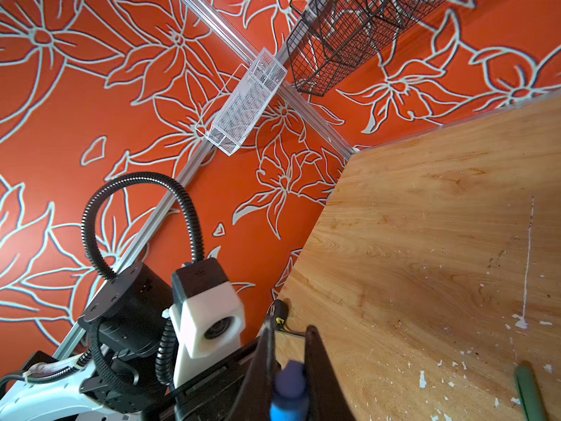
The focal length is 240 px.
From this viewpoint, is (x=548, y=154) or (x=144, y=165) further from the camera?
(x=144, y=165)

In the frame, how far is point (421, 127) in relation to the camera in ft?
2.030

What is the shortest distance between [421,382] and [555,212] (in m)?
0.277

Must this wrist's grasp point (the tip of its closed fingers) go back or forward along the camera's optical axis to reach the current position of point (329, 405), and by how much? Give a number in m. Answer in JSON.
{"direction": "back", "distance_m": 0.036}

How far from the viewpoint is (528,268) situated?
29.0cm

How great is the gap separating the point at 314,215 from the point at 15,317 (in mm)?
817

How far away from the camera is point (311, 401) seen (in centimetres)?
6.4

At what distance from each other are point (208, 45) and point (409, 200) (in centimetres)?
71.3

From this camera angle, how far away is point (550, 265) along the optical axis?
10.80 inches

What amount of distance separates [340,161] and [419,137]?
1.089 feet

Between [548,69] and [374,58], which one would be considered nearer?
[548,69]

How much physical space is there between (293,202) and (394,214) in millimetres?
373

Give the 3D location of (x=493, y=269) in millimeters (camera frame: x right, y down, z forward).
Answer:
(300, 77, 319)

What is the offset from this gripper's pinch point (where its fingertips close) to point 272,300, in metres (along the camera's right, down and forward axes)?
(-0.029, 0.237, 0.712)

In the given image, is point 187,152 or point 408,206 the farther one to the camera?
point 187,152

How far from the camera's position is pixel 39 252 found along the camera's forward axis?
588 mm

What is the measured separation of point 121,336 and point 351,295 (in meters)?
0.426

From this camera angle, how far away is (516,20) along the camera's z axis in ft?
1.150

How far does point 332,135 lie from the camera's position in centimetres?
86.0

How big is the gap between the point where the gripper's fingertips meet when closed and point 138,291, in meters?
0.169

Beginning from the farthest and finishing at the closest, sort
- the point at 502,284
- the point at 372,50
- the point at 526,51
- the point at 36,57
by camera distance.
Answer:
the point at 36,57, the point at 372,50, the point at 526,51, the point at 502,284

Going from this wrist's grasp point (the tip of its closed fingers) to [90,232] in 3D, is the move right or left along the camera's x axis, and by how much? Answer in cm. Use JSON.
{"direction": "left", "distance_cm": 14.7}

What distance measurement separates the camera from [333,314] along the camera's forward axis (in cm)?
52.3

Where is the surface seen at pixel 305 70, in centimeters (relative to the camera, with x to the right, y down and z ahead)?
(7.7, -38.9, 68.5)

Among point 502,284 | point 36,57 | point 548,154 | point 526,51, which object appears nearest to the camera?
point 502,284

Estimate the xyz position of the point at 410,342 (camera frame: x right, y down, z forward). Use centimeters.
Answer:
(20.2, 19.2, 36.2)

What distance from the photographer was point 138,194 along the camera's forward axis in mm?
659
